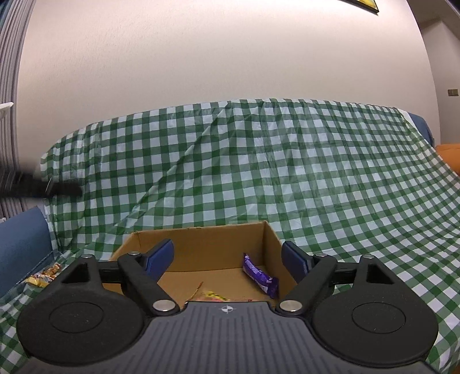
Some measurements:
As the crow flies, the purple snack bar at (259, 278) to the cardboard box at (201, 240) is 14 cm.
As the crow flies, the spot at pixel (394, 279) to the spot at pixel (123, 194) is 72 cm.
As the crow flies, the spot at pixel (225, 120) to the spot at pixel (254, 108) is 12 cm.
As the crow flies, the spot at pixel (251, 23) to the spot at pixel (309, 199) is 84 cm.
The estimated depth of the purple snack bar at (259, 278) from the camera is 36 cm.
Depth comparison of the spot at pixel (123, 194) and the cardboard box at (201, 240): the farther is the spot at pixel (123, 194).
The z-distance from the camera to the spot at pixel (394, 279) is 6 cm.
